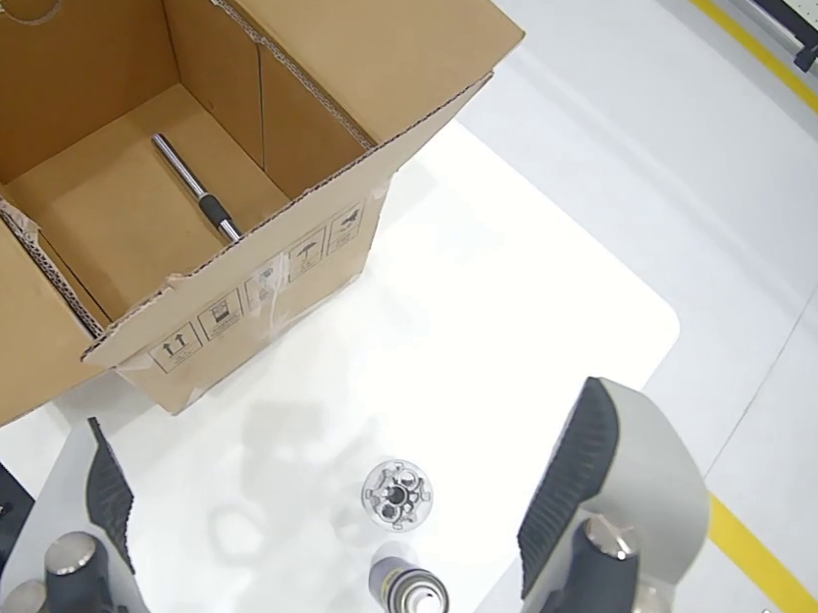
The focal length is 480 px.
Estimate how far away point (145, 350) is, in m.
0.275
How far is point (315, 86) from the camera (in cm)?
35.2
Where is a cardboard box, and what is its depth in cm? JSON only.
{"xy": [276, 25], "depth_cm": 35.4}
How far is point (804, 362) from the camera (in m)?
1.269
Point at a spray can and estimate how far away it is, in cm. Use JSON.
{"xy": [411, 592], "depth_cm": 32.2}
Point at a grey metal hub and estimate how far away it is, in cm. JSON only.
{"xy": [398, 488], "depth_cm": 38.4}
